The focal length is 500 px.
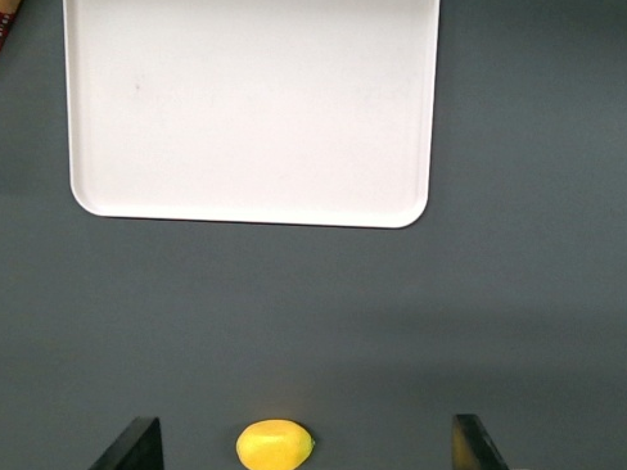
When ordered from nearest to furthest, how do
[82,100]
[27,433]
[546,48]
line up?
[546,48] < [82,100] < [27,433]

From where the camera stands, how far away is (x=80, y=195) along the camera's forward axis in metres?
0.55

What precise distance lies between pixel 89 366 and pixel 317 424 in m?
0.27

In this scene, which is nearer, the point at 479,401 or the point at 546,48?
the point at 546,48

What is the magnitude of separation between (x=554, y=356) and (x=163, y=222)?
1.485 feet

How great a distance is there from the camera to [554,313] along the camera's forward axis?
0.53 m

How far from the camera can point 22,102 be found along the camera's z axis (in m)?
0.55

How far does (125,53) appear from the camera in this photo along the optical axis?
53.2 cm

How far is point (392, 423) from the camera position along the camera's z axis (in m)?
0.55

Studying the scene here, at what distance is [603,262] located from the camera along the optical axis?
51.7 centimetres

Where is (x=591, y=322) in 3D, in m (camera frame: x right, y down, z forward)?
(0.305, 0.096, 0.524)

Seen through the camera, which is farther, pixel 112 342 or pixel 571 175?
pixel 112 342

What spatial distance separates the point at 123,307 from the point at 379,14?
415 mm

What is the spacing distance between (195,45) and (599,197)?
449 millimetres

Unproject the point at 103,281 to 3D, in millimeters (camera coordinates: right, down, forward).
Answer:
(-232, 52, 560)

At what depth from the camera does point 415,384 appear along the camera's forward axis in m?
0.55

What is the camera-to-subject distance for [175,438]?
22.58 inches

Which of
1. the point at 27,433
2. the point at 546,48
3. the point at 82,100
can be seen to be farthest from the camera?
the point at 27,433

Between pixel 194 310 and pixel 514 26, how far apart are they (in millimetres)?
449

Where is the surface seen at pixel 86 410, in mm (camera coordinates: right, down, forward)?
(-261, 203, 578)

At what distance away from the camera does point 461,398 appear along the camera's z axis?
543 mm

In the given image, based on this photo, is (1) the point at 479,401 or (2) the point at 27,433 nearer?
(1) the point at 479,401

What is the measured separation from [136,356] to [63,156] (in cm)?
23.2
